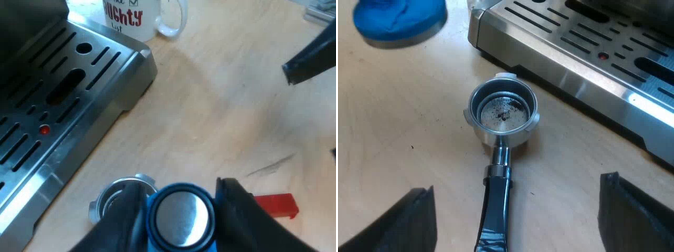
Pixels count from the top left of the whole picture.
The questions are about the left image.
(1) For the log: distance between the surface at (22,62) and the blue tamper seen at (181,212)? Roughly is fine.
Solution: 324 mm.
(2) Which one is closer up, the blue tamper seen at (181,212) or the surface at (22,62)?
Solution: The blue tamper seen at (181,212).
(3) Taking the surface at (82,104) as the reference, how far behind it is the surface at (325,113) in depth? Roughly is fine.
Solution: 83 mm.
(4) is the surface at (95,205) further away than 140 mm from cam
True or false?
Solution: True.
(5) How far is the surface at (268,190) from me, looking through this camera? Roughly is fine.
Solution: 354 mm.
(6) what is distance of the surface at (70,198) to the camera
Roughly is fine.
Solution: 336 mm.
(7) i need the depth for the surface at (270,195)
Roughly is fine.
Solution: 332 mm.
